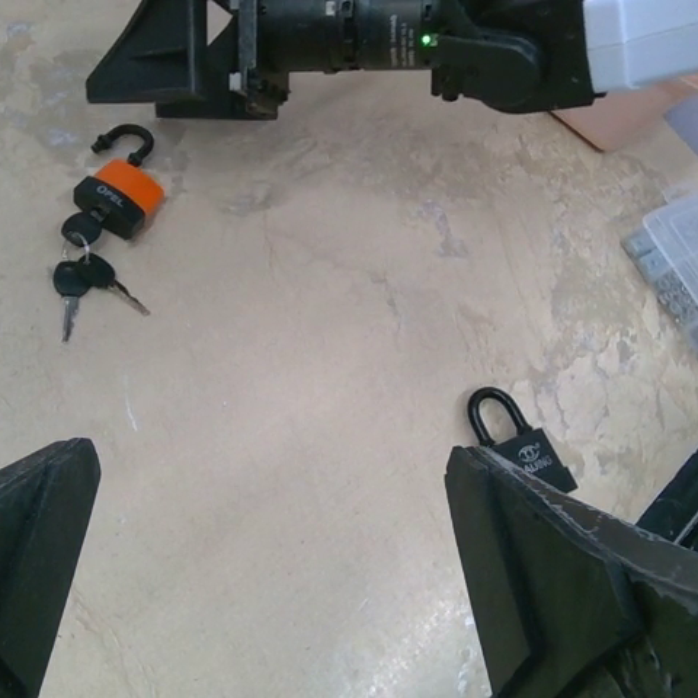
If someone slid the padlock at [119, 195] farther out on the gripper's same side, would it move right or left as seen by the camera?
left
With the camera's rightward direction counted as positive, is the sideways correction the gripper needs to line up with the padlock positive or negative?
negative
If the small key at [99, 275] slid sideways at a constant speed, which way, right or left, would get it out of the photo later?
right
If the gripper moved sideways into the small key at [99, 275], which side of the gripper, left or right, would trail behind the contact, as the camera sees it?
right
